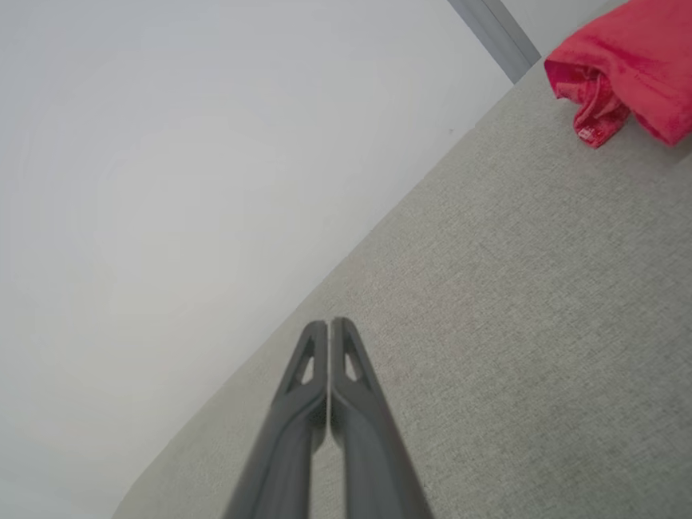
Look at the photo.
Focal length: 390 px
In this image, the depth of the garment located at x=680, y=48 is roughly 20.2 centimetres.
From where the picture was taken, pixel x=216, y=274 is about 64.9 centimetres away.
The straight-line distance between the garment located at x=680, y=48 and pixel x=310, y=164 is 46.2 centimetres.
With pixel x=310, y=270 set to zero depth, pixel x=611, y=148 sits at -43.0 centimetres.
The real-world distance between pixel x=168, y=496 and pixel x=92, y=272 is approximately 37.3 centimetres.
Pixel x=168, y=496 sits 40.6 centimetres from the camera.
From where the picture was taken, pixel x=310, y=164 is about 60.8 centimetres away.
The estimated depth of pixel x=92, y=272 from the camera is 60.0 centimetres.
